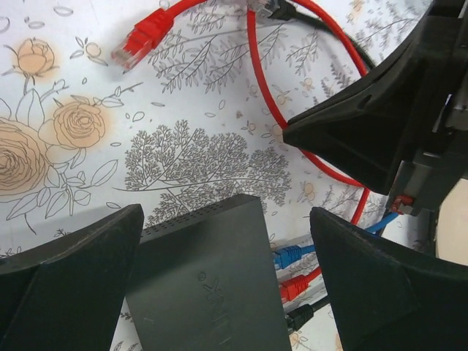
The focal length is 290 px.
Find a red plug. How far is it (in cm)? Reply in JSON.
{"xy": [150, 31], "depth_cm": 16.4}
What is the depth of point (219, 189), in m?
0.208
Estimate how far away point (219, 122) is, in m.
0.205
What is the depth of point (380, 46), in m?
0.284
